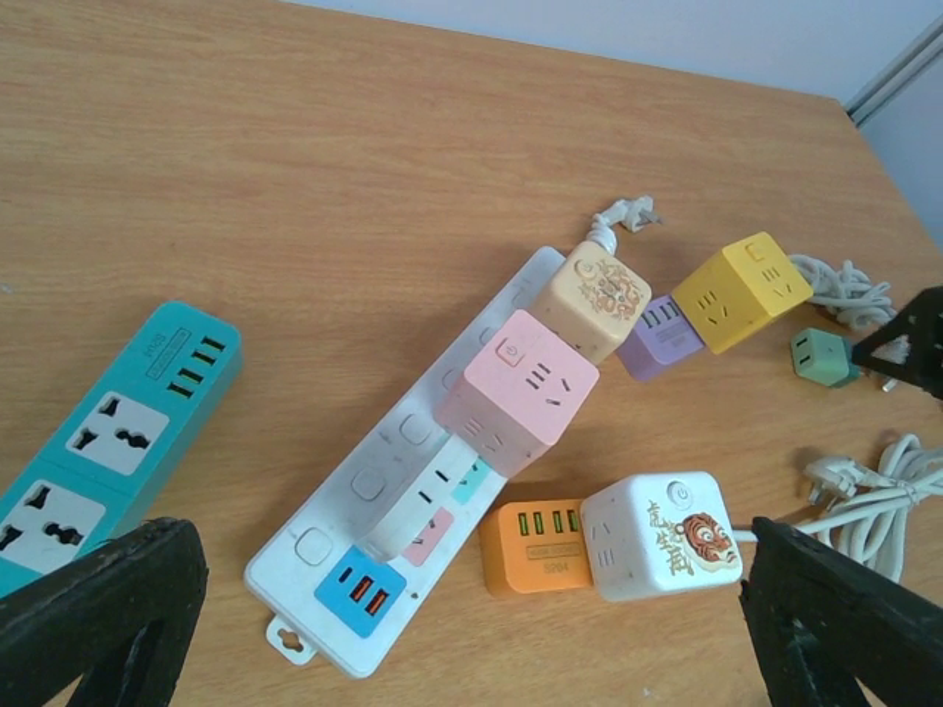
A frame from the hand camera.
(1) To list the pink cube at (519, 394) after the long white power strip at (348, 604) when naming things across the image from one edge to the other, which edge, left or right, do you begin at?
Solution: Left.
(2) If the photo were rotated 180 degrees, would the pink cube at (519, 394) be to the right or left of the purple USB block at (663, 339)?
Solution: Right.
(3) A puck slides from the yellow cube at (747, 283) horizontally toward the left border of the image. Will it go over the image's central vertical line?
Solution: Yes.
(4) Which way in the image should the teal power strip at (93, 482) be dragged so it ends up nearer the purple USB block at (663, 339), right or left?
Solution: Right.
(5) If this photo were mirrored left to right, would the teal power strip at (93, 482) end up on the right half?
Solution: Yes.
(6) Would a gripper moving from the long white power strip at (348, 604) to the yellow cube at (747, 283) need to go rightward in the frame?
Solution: Yes.
